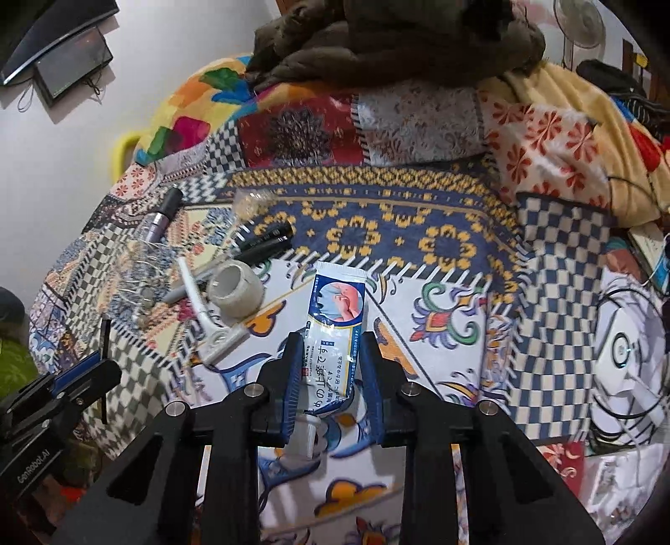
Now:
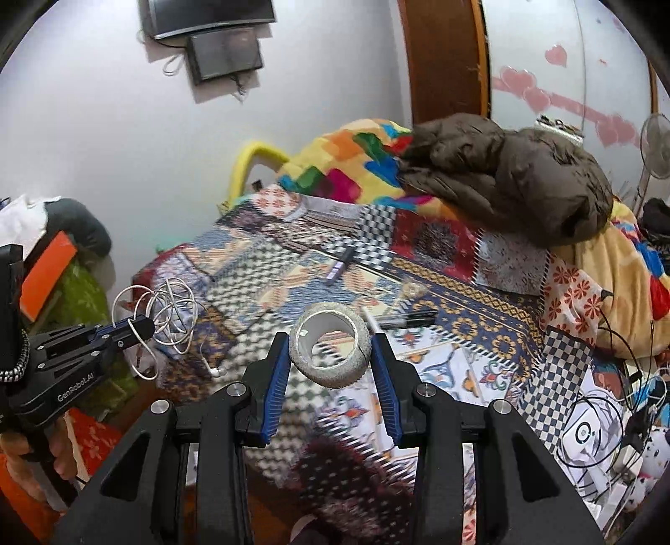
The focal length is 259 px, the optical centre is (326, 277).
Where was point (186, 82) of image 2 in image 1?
[41, 109]
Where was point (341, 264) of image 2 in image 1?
[161, 216]
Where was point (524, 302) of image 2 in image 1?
[462, 169]
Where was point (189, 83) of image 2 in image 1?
[44, 108]
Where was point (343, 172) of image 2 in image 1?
[188, 116]
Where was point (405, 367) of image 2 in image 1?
on the gripper
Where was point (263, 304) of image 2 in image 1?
[99, 307]
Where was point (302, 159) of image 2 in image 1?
[151, 126]
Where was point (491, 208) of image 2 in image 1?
[354, 55]
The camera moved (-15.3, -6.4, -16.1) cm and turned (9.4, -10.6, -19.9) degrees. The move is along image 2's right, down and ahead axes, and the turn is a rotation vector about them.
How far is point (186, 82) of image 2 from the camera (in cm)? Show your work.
Match in image 1: (41, 109)
Lens distortion: too large to triangulate
Depth ≈ 85.3 cm
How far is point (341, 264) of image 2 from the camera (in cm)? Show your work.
Match in image 1: (161, 216)
Lens distortion: too large to triangulate
Depth ≈ 47.6 cm
